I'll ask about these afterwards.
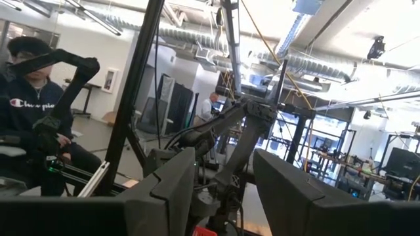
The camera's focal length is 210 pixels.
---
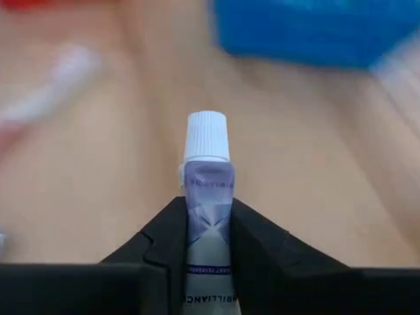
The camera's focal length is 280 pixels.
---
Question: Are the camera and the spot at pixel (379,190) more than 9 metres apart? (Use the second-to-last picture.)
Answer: No.

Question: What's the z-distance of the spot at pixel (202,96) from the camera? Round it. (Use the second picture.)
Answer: 0.2 metres.

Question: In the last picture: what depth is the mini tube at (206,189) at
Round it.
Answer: 0.1 metres.

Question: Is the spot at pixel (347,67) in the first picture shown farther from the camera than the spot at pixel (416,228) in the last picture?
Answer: Yes.

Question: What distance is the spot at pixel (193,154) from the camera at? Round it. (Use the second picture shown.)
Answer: 0.1 metres.

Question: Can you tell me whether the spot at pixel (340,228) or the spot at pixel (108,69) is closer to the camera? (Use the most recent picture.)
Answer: The spot at pixel (340,228).

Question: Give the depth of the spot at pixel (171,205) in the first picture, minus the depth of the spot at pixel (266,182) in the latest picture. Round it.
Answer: -0.1 metres.

